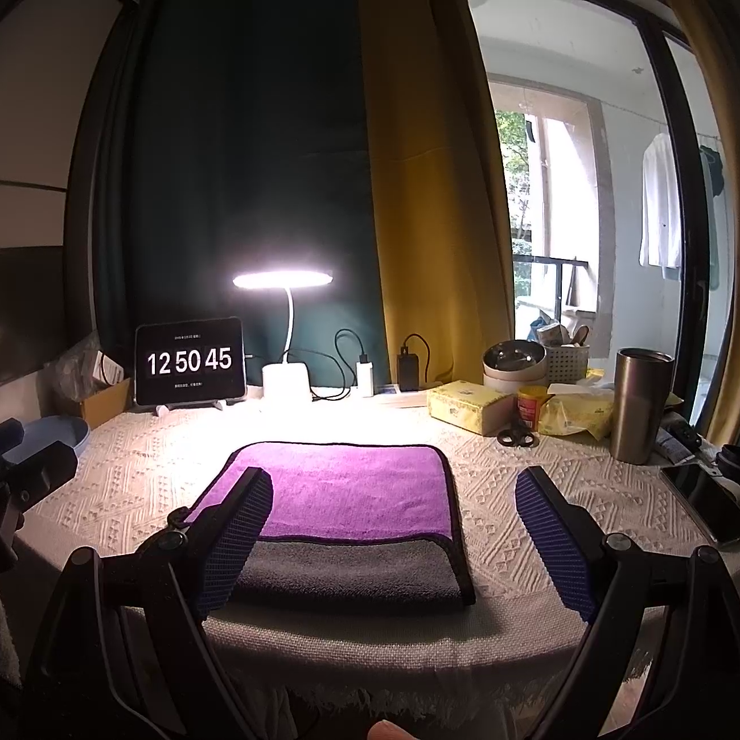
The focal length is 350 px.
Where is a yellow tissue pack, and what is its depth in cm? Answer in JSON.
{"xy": [472, 407], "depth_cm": 53.8}
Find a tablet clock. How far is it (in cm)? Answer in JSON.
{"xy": [185, 361], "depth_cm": 64.4}
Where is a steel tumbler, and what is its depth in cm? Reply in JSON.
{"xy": [643, 378], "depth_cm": 37.2}
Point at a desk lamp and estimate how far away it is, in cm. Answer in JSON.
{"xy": [286, 381], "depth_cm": 67.3}
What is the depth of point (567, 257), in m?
2.300
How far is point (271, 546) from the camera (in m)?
0.291
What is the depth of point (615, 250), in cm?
197.9
